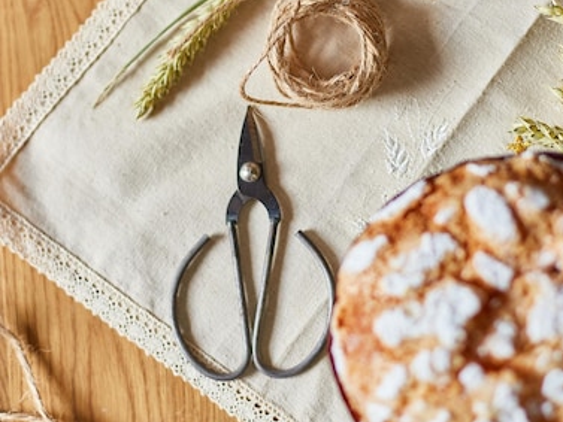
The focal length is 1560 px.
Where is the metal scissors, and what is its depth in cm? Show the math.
Position in the image: (232, 218)
Edge pixels: (250, 108), (259, 370)
Size in the image = √((259 − 250)² + (370 − 108)²) = 262 px
Real size ≈ 16.5 cm
Distance = focal length × real size / size in the image = 1560 × 16.5 / 262 = 98.2 cm
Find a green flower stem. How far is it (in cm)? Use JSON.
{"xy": [211, 8], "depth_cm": 98.0}
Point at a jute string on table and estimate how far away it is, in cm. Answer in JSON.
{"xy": [294, 61], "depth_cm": 97.6}
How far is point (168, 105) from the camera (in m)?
1.00
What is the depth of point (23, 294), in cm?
100.6
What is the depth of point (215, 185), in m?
0.99
